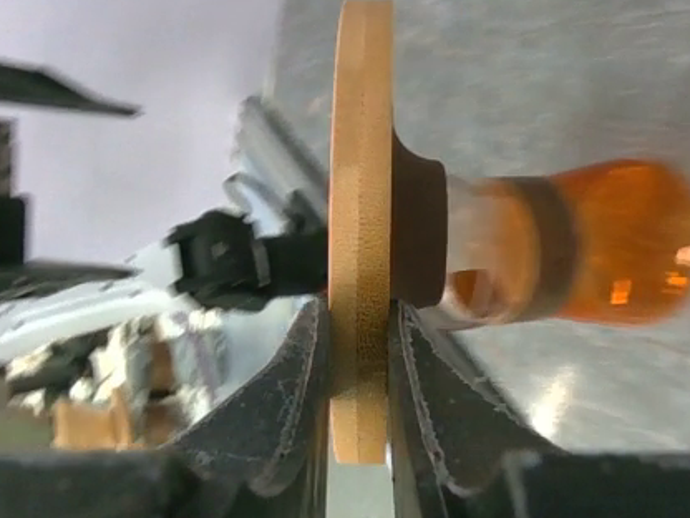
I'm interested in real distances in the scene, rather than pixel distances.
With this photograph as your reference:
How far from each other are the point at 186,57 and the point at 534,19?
535 mm

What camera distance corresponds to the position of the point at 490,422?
86 mm

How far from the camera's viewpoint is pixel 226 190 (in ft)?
3.205

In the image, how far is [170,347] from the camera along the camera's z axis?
106.4 cm

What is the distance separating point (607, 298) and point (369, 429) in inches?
9.06

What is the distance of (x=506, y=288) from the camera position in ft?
1.008

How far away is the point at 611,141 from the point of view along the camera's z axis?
1.290 feet

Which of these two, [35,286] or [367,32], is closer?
[367,32]

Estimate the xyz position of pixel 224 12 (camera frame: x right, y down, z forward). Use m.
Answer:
(-0.144, -0.297, 0.853)

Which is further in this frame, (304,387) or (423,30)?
(423,30)

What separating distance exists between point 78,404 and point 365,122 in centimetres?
100.0

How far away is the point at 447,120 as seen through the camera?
531 millimetres

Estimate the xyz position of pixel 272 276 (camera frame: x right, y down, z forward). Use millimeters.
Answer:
(-67, 16, 679)

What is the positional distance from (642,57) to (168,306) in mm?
452

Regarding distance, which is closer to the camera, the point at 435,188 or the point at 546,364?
the point at 435,188

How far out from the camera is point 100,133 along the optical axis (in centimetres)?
87.8

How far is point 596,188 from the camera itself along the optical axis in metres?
0.338

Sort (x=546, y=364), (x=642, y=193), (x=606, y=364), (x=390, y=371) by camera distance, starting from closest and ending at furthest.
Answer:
(x=390, y=371)
(x=642, y=193)
(x=606, y=364)
(x=546, y=364)

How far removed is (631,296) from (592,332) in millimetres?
75

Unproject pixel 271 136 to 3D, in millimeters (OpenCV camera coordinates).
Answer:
(-87, -146, 850)

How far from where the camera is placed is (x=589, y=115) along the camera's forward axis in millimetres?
405

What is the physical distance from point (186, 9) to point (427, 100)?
412mm

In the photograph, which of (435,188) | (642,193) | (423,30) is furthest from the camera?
(423,30)
